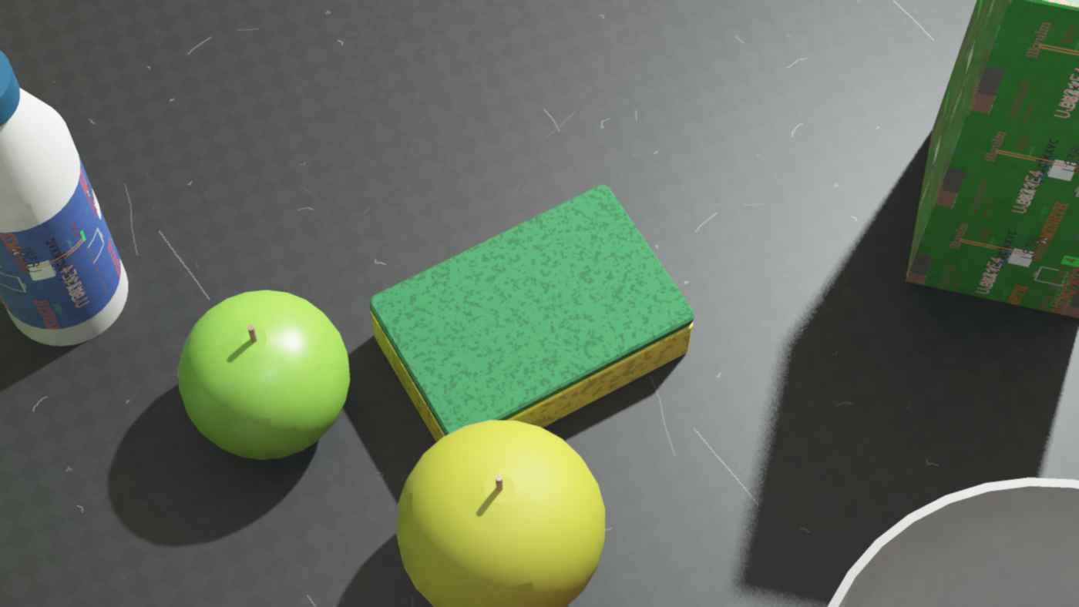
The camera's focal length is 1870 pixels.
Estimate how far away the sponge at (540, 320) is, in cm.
74.1
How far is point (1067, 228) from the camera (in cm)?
71.4
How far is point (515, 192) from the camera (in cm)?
79.7
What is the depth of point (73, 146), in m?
0.686
